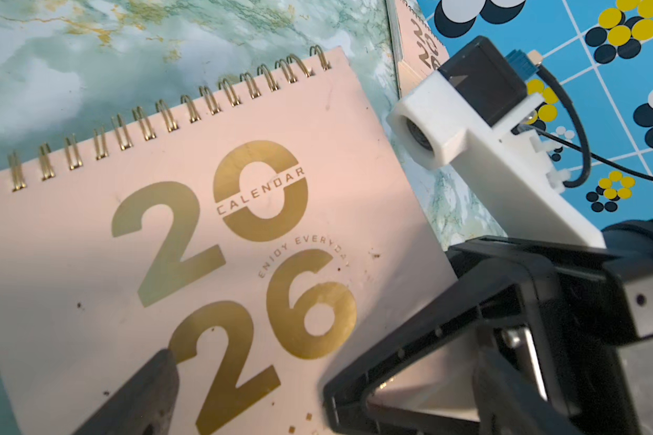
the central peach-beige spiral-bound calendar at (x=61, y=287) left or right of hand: left
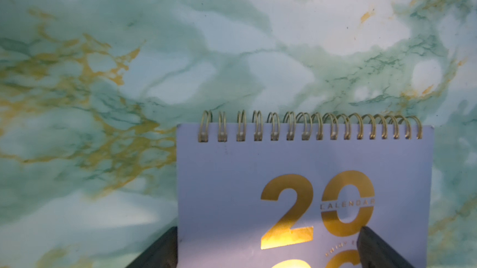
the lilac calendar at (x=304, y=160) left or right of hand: right
